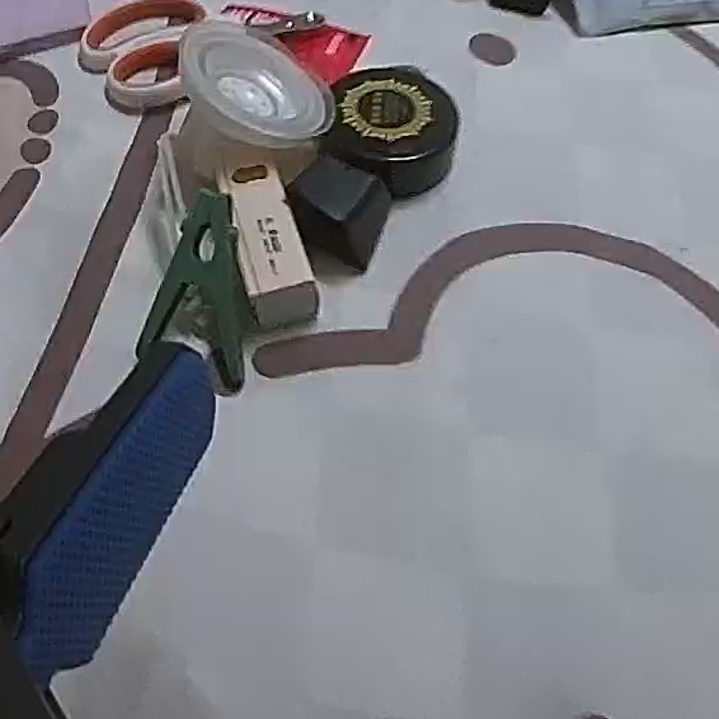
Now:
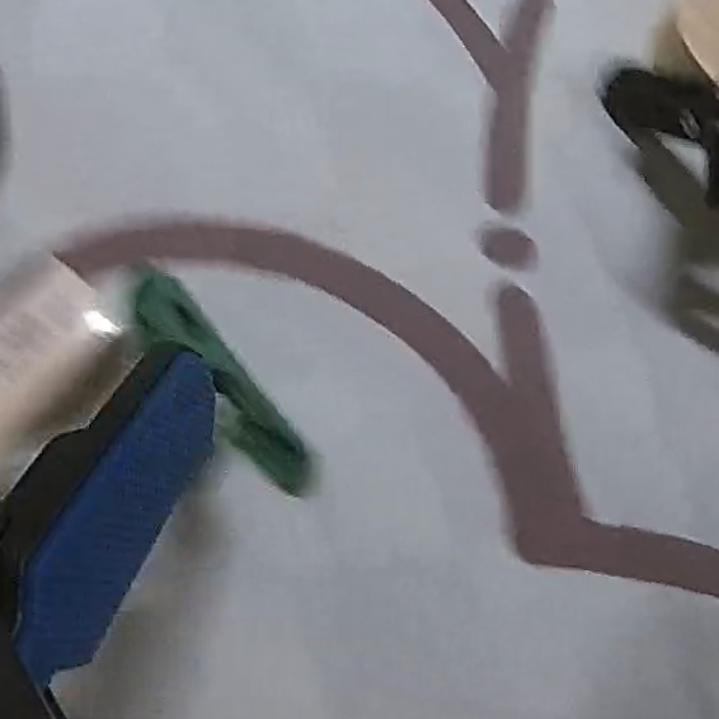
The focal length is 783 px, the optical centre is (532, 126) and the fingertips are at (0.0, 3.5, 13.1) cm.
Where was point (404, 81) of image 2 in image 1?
out of view
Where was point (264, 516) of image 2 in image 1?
[608, 414]
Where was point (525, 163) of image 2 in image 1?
out of view
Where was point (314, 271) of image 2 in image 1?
[663, 274]
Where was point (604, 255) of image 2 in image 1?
out of view
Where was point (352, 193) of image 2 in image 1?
[692, 230]
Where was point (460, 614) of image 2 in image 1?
out of view
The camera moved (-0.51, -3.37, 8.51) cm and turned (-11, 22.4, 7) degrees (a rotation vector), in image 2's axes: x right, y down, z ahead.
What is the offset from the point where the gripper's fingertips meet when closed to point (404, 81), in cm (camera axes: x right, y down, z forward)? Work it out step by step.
Same point in image 1: out of view, so can't triangulate
Depth ≈ 21.5 cm
Right of the camera = (x - centre x) · depth / focal length = (404 - 532) · 21.5 / 783 = -3.5 cm
Down from the camera = (y - centre y) · depth / focal length = (81 - 126) · 21.5 / 783 = -1.2 cm
From the fingertips = (right, down, depth) - fingertips = (-3.5, -1.2, 21.5) - (0.0, 3.5, 13.1) = (-3.5, -4.7, 8.4) cm
Between the fingers? no
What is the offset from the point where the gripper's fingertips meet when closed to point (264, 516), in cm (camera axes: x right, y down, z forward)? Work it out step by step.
Same point in image 1: (608, 414)
Lens distortion: too large to triangulate
Depth ≈ 13.5 cm
Right of the camera ≈ -5.3 cm
Down from the camera ≈ 7.7 cm
From the fingertips = (right, down, depth) - fingertips = (-5.3, 7.7, 13.5) - (0.0, 3.5, 13.1) = (-5.3, 4.2, 0.4) cm
Between the fingers? no
